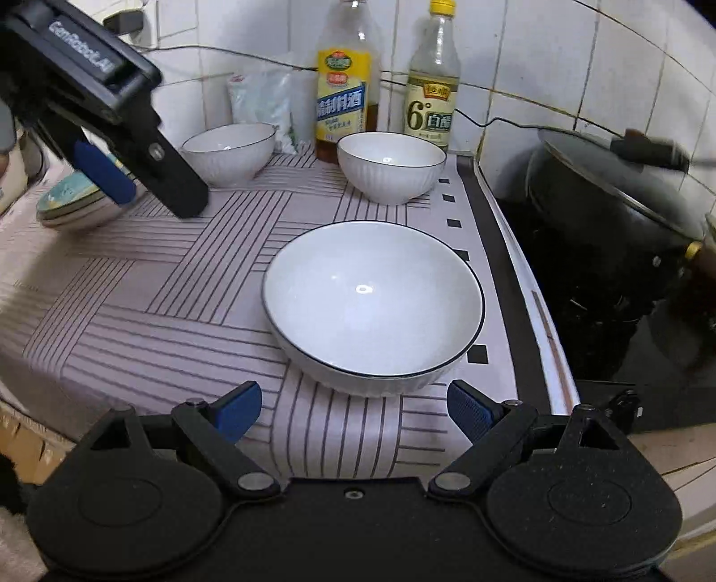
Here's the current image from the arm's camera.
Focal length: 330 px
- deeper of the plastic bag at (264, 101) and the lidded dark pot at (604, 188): the plastic bag
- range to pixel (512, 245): 32.2 centimetres
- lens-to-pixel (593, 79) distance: 32.7 centimetres
